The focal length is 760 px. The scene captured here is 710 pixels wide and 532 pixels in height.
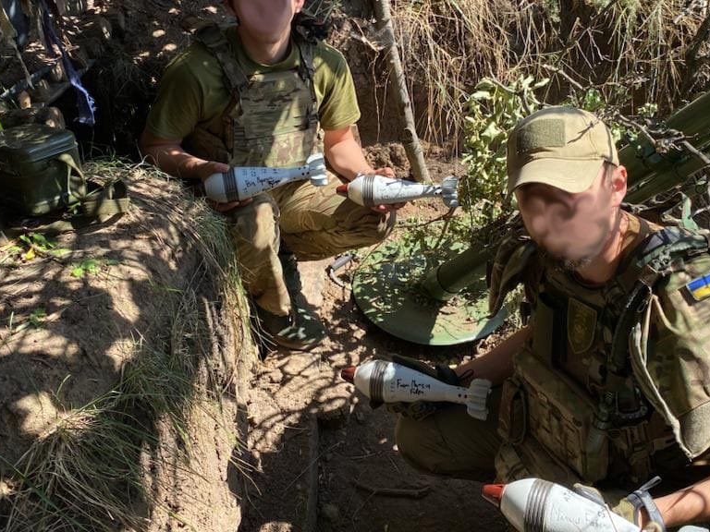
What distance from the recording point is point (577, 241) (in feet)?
6.87

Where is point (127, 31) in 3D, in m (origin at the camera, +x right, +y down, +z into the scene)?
(-1.21, -1.25, 4.06)

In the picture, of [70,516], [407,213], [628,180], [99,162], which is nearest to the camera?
[70,516]

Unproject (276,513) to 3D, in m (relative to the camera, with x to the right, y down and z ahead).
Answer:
(-0.31, 1.00, 3.05)

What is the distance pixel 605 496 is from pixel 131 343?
1.55 m

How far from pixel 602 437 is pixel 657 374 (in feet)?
1.20

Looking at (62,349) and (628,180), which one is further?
(628,180)

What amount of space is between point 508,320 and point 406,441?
166cm

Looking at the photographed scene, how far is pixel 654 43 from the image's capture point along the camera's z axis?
5.28 m

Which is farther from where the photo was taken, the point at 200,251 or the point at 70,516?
the point at 200,251

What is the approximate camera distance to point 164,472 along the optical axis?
2.34m

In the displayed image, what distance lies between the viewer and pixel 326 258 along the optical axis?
440 centimetres

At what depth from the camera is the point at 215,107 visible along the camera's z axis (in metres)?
3.51

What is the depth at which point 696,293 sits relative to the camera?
2019 millimetres

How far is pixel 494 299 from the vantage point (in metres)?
2.70

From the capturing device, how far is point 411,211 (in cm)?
550

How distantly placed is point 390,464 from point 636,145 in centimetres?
183

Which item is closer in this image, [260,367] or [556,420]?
[556,420]

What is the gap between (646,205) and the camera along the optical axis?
2.94m

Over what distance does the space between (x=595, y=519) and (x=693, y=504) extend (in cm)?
35

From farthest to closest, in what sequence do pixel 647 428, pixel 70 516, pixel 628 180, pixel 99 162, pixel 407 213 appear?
1. pixel 407 213
2. pixel 99 162
3. pixel 628 180
4. pixel 647 428
5. pixel 70 516

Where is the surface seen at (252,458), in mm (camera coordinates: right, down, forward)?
(-433, 819, 3220)

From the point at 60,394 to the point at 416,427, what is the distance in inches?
55.5
